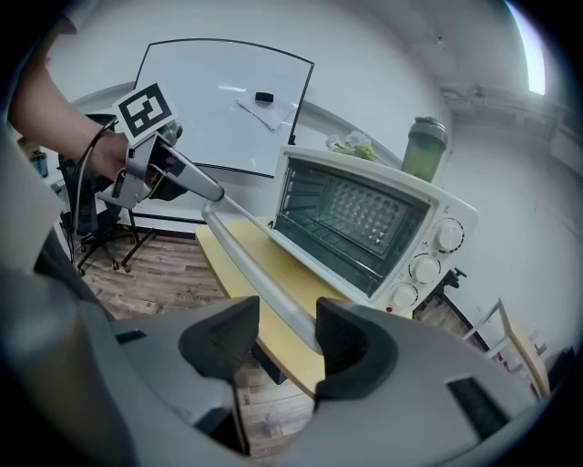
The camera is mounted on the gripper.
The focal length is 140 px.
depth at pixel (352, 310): 0.076 meters
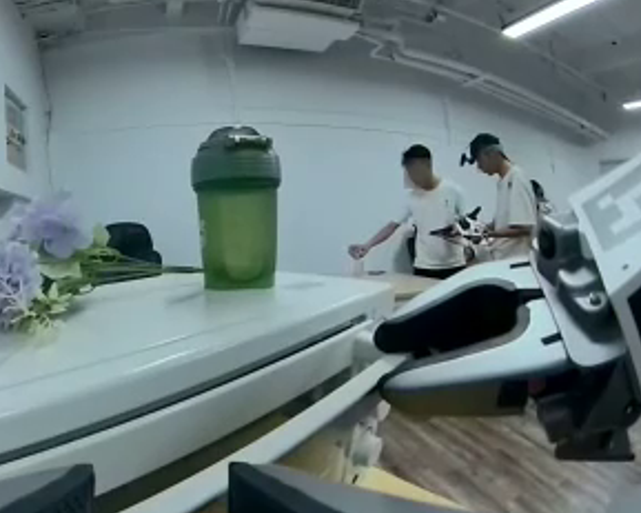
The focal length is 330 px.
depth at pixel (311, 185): 3.564 meters
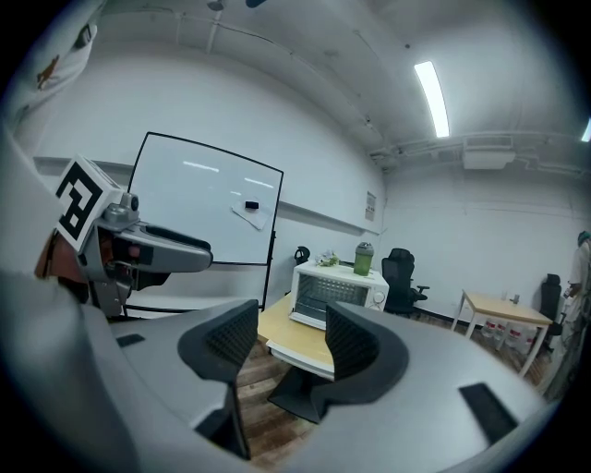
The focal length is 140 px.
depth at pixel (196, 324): 0.047 meters
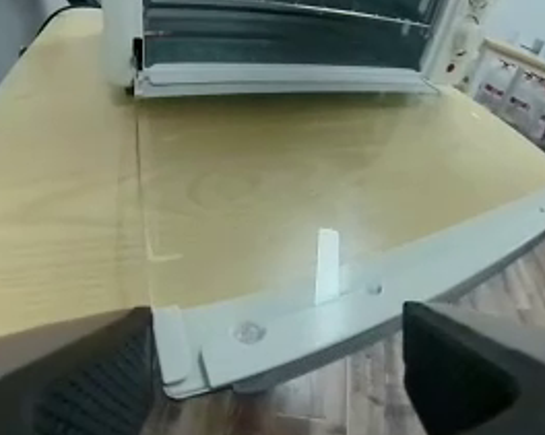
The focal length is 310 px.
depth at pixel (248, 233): 0.178 meters
